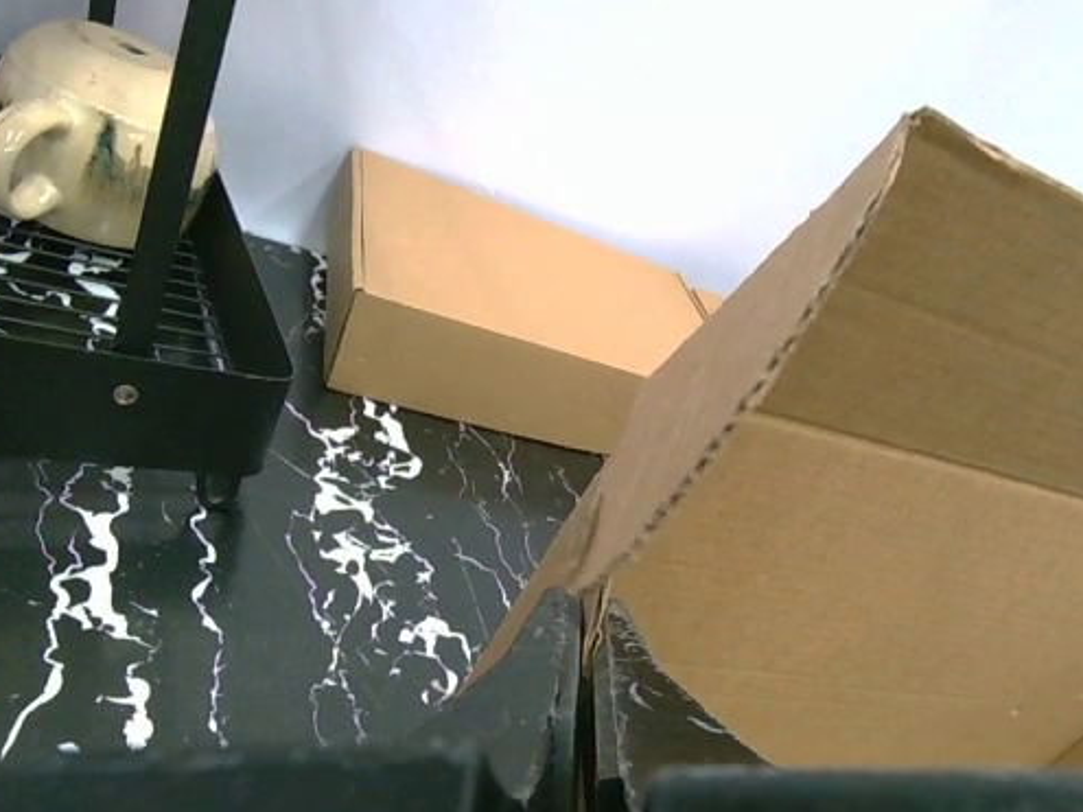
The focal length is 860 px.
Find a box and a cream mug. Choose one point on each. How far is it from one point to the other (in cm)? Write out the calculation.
Box: at (475, 314), depth ≈ 46.6 cm
Cream mug: at (77, 90), depth ≈ 39.3 cm
Offset in the image plane ≈ 19.6 cm
Depth offset = 46.6 − 39.3 = 7.3 cm
Total distance = √(offset in the image plane² + depth offset²) = √(19.6² + 7.3²) = 20.9 cm
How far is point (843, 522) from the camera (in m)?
0.204
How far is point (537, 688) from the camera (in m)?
0.095
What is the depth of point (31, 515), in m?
0.320
